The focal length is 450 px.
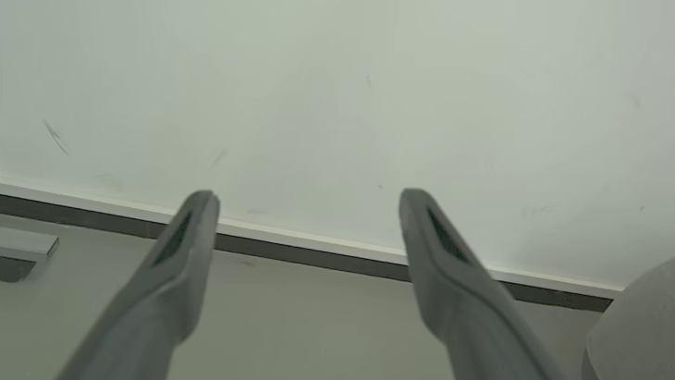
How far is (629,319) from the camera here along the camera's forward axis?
25.92 inches

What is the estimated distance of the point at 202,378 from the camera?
62.3cm

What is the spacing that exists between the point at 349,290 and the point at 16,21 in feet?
2.29

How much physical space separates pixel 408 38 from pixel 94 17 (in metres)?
0.45

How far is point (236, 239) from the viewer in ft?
2.72

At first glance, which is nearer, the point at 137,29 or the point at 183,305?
the point at 183,305

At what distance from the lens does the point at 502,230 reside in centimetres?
86.6

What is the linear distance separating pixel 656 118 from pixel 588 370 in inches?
16.42

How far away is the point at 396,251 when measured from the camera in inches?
34.01

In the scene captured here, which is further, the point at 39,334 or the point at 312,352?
the point at 312,352

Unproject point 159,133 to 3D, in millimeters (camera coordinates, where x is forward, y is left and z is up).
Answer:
(705, 289, 91)

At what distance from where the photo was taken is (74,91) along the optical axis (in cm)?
65.5

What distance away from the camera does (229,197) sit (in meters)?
0.78

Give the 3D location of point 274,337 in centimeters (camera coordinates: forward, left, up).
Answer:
(71.6, 10.1, -23.3)

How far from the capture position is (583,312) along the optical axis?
0.97 meters

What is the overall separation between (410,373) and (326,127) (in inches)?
16.29

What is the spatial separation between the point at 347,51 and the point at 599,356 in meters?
0.58

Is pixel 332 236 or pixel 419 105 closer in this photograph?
pixel 419 105

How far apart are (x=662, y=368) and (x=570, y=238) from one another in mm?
324

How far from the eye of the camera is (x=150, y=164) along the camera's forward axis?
733 millimetres

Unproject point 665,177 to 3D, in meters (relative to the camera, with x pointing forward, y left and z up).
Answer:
(0.827, -0.577, 0.022)

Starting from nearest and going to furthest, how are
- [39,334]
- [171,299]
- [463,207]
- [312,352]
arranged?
[171,299] < [39,334] < [312,352] < [463,207]

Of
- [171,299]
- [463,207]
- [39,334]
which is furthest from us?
[463,207]
